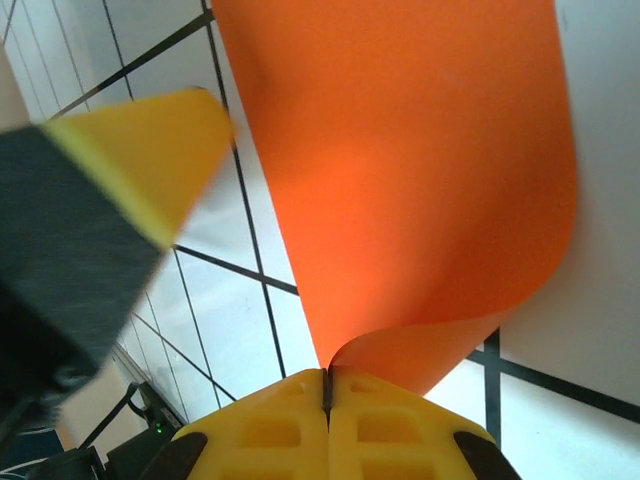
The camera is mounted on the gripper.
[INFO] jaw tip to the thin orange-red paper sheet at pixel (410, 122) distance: 6.5cm
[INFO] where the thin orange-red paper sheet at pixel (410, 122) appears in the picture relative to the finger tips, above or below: above
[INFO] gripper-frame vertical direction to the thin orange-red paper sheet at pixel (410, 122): up
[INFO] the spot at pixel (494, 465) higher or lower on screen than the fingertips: lower
